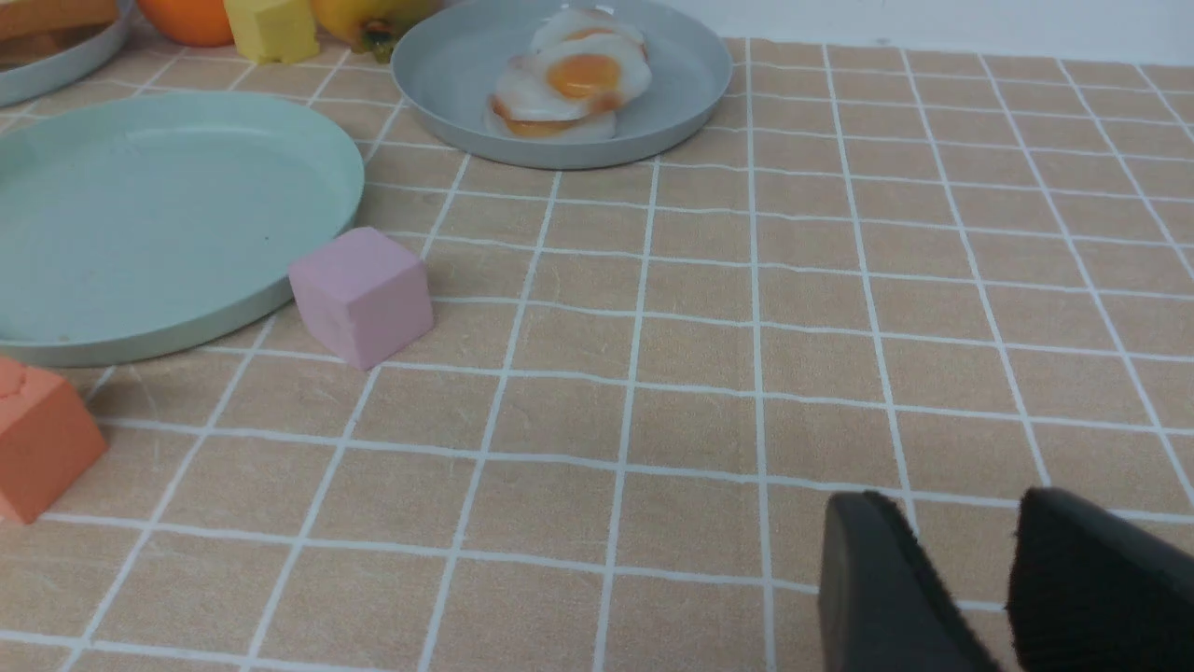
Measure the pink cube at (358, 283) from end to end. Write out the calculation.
Real size ≈ 4.7 cm
Edges: (334, 241), (397, 351)
Apparent size = sqrt((397 - 334)^2 + (351 - 241)^2) = 127 px
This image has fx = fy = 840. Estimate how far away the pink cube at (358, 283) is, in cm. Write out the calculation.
Depth = focal length * real size / apparent size = 840 * 4.7 / 127 = 31.1 cm
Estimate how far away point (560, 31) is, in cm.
50.7
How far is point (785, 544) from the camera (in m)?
0.268
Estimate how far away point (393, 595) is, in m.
0.253
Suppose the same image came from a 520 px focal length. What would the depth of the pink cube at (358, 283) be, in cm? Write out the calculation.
Depth = focal length * real size / apparent size = 520 * 4.7 / 127 = 19.2 cm
